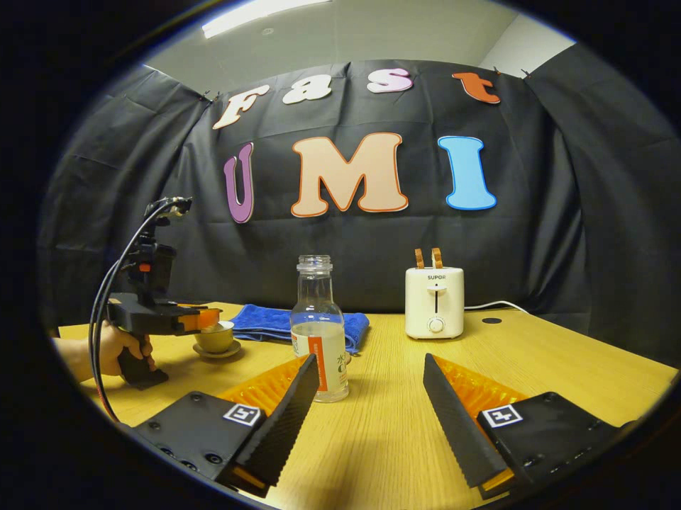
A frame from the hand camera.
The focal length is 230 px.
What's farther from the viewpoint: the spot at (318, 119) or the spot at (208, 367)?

The spot at (318, 119) is further.

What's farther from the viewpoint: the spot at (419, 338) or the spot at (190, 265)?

The spot at (190, 265) is further.

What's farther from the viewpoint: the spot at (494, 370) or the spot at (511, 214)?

The spot at (511, 214) is further.

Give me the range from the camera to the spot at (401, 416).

Somewhere near 7.2 inches.

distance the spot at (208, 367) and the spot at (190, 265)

About 30.1 inches apart.

